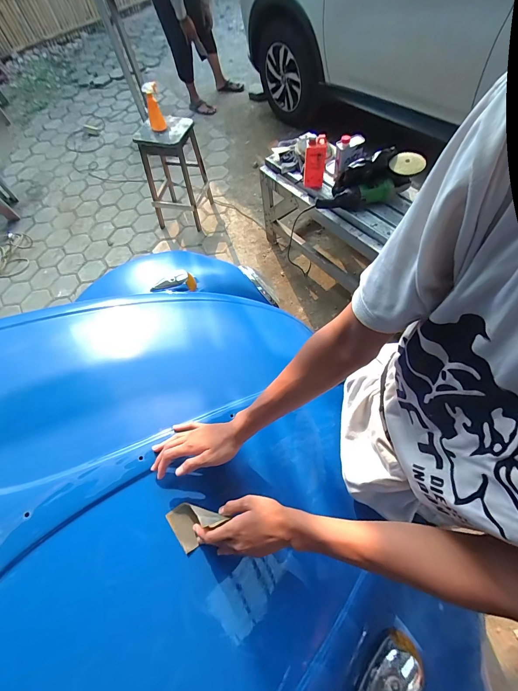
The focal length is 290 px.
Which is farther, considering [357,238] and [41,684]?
[357,238]

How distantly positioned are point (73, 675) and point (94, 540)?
15.4cm

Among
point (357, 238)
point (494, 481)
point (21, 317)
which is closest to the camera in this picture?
point (494, 481)

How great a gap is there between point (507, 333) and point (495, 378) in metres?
0.04

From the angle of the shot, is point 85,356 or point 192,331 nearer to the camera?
point 85,356

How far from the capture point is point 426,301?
0.27 meters

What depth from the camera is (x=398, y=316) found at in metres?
0.29

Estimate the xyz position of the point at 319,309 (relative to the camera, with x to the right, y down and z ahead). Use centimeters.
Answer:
(35.3, -20.9, 167.0)

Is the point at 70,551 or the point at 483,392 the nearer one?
the point at 483,392

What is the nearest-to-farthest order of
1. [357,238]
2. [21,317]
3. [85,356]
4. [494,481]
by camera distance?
1. [494,481]
2. [85,356]
3. [21,317]
4. [357,238]

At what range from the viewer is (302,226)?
193.0cm

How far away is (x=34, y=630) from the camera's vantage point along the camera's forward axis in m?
0.40

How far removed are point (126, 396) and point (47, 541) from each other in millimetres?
252

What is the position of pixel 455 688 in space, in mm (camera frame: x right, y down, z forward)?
(358, 623, 525)

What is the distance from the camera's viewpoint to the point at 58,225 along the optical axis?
211.5cm

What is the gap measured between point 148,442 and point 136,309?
37.0 centimetres

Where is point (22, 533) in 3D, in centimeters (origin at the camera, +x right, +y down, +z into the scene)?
(-37.3, 29.6, 45.4)

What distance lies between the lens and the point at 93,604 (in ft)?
1.39

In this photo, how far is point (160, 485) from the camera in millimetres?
511

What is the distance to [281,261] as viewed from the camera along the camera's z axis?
6.071 ft

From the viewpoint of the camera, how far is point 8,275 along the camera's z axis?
6.371 ft

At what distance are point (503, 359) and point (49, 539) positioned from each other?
63.5 cm

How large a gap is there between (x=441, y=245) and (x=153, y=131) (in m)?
1.85
